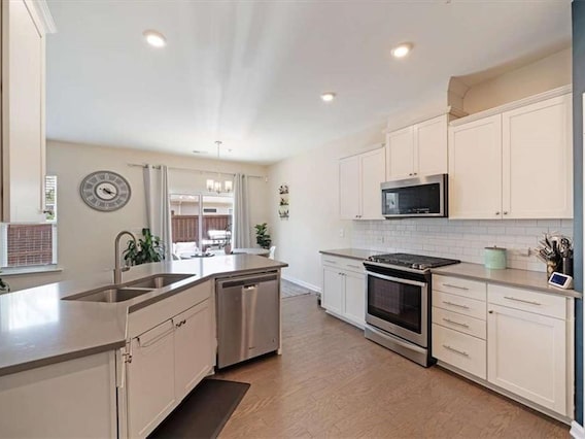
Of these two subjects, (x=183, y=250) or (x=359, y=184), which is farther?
(x=183, y=250)

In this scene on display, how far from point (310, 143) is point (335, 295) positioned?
2.84 m

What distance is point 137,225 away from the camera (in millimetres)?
5671

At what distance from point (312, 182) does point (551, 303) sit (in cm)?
417

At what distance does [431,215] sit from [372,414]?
191cm

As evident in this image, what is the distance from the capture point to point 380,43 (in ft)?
7.14

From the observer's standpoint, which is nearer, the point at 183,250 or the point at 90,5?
the point at 90,5

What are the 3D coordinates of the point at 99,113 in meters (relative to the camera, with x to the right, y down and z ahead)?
(-2.49, -1.37, 3.76)

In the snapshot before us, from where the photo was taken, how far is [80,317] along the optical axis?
1426 mm

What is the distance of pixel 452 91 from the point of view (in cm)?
286

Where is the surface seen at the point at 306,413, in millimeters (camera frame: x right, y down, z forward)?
(109, 1427, 2046)

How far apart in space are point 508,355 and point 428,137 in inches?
83.9

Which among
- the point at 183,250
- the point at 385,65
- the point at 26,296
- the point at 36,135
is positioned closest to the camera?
the point at 36,135

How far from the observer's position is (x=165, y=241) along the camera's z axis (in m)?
5.78

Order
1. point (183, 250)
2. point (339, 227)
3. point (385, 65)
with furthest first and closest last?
point (183, 250) > point (339, 227) > point (385, 65)

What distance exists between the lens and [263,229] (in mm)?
6928

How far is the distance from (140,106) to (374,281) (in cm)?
352

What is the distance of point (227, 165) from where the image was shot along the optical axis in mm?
6632

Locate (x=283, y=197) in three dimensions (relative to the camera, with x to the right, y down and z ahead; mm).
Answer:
(-183, -518, 6512)

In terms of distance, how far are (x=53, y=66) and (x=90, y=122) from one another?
1.64m

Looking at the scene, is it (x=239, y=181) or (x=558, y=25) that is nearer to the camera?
(x=558, y=25)

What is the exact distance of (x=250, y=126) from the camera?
13.7 feet

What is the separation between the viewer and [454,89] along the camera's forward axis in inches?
112
